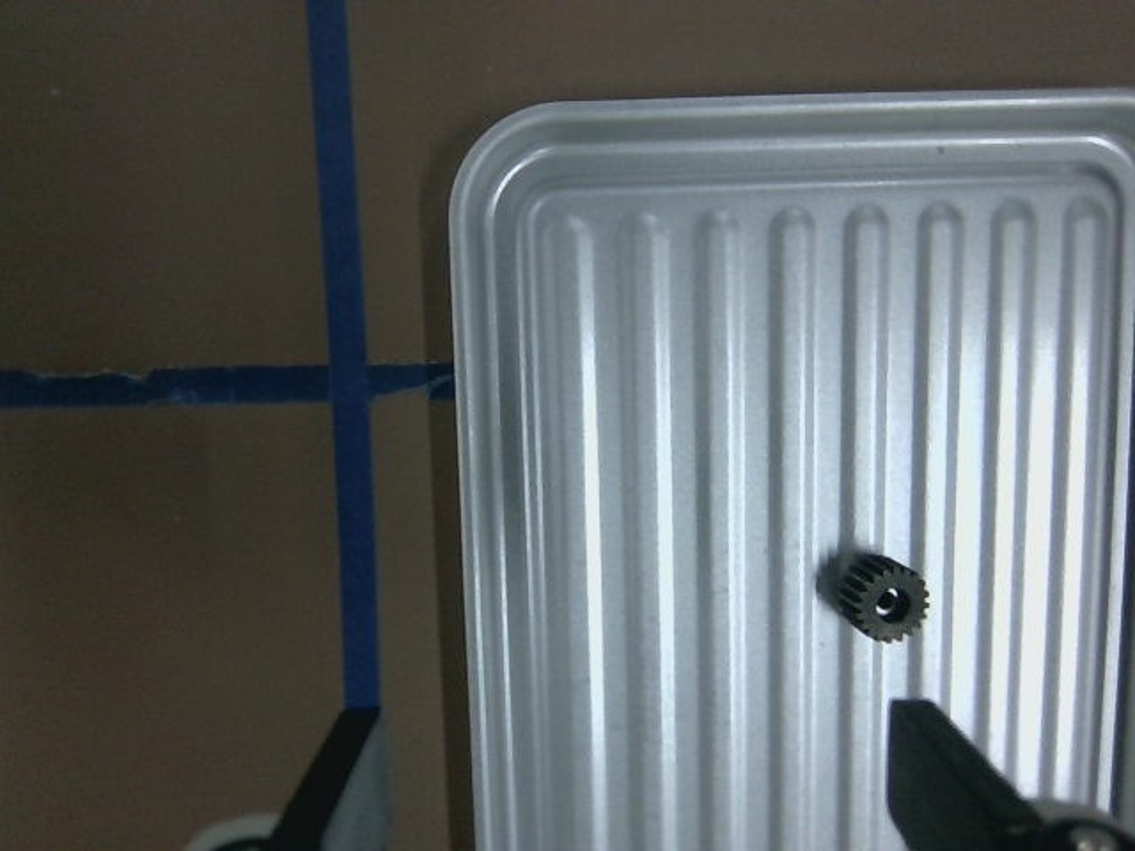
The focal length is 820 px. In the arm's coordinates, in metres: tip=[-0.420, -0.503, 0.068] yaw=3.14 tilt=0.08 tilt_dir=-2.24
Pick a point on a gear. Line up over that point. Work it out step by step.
Gear: pixel (880, 594)
Where the gripper would land: (602, 622)
Gap right in the image ≈ 0.075 m
Gap up in the image ≈ 0.007 m
Image right, in the arm's axes = (cos(yaw), sin(yaw)) = (cos(3.14), sin(3.14)) = (-1.000, 0.002)
Image up, in the arm's axes = (-sin(yaw), cos(yaw)) = (-0.002, -1.000)
Move = gap right × image right + gap up × image up = 0.075 × (-1.000, 0.002) + 0.007 × (-0.002, -1.000) = (-0.075, -0.007) m
Target = tip + move = (-0.420, -0.503) + (-0.075, -0.007) = (-0.495, -0.510) m
Distance to move = √((-0.075)² + (-0.007)²) = 0.075 m
Already lined up (within 0.02 m)? 0.075 ≥ 0.02, so no
